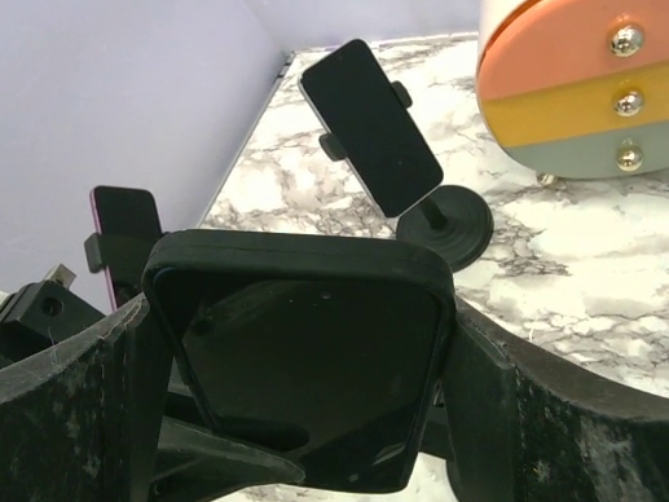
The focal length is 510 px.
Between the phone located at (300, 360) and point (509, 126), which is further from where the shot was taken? Point (509, 126).
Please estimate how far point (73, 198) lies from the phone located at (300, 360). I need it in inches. 26.7 inches.
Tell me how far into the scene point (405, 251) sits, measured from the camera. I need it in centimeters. 11.4 centimeters.
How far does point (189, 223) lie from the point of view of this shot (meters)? 0.866 meters.
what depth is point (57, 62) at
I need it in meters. 0.655 meters.
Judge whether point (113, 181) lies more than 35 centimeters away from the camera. Yes.
